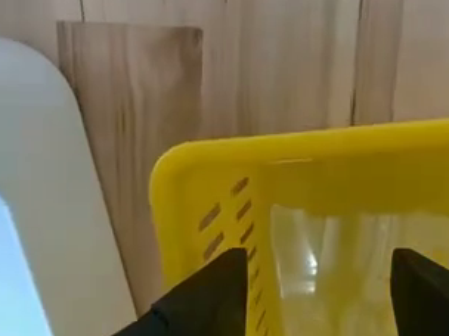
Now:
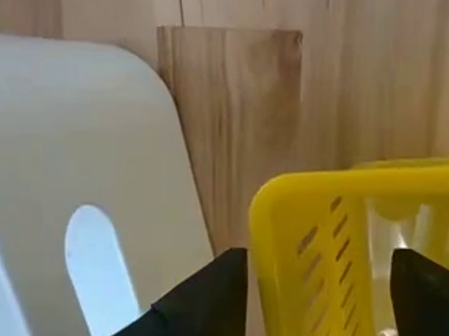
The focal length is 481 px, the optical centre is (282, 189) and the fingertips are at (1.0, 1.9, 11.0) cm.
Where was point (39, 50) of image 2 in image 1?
out of view
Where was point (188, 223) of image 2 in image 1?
[91, 217]
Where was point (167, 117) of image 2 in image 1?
[68, 110]
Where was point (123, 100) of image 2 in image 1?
[21, 89]
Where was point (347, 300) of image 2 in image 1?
[251, 287]
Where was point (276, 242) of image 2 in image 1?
[176, 214]
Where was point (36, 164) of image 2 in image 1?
out of view
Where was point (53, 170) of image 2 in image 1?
out of view
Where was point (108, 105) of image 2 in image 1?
[5, 92]
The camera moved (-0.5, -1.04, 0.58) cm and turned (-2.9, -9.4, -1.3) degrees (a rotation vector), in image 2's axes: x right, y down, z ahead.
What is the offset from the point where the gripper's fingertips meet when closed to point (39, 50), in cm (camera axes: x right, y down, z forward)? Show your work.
Match in image 1: out of view, so can't triangulate
Depth by eye ≈ 10.8 cm
Right of the camera = (x − centre x) × depth / focal length = (39 − 282) × 10.8 / 481 = -5.5 cm
Down from the camera = (y − centre y) × depth / focal length = (50 − 189) × 10.8 / 481 = -3.1 cm
From the fingertips = (right, down, depth) − fingertips = (-5.5, -3.1, 10.8) − (1.0, 1.9, 11.0) = (-6.5, -5.0, -0.2) cm
Would closing now pinch that exact spot? no
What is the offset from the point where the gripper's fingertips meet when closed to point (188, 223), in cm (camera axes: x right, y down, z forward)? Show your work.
Match in image 1: (91, 217)
Lens distortion: small
With the camera's turn undone = (91, 217) rotated by (2.9, 9.4, 1.3) degrees = (177, 189)
Shift in y = 189 − 223 = -34 px
Pixels from centre = 189 − 189 = 0 px
Depth = (focal length × move down − pixels from centre × move ahead) / shift = (481 × (-1.04) − 0 × 0.58) / (-34) = (-500.24 − 0) / (-34) = -500.24 / (-34) = 14.7 cm
Right of the camera = (x − centre x) × depth / focal length = (188 − 282) × 14.7 / 481 = -2.9 cm
Down from the camera = (y − centre y) × depth / focal length = (223 − 189) × 14.7 / 481 = 1.0 cm
From the fingertips = (right, down, depth) − fingertips = (-2.9, 1.0, 14.7) − (1.0, 1.9, 11.0) = (-3.9, -0.9, 3.7) cm
Would closing now pinch that exact spot? no
